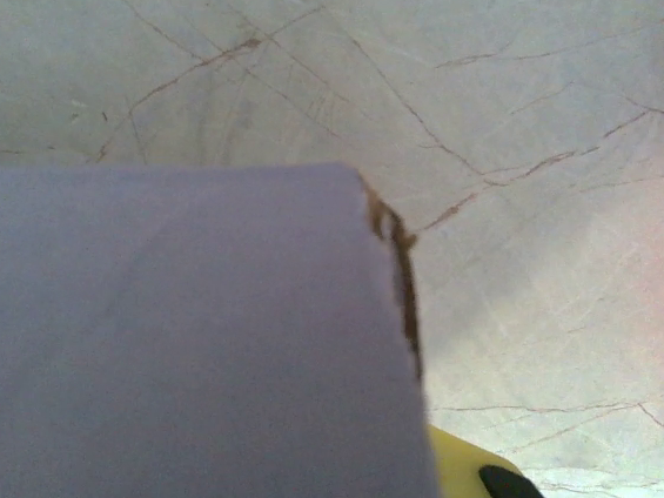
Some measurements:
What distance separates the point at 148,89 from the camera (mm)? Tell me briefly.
Roughly 84mm.
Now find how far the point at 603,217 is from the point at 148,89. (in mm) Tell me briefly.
Roughly 102mm in a straight line.
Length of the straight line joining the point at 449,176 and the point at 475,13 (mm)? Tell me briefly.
Around 31mm, point to point.
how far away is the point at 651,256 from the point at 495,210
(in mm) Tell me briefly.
It's about 44mm.
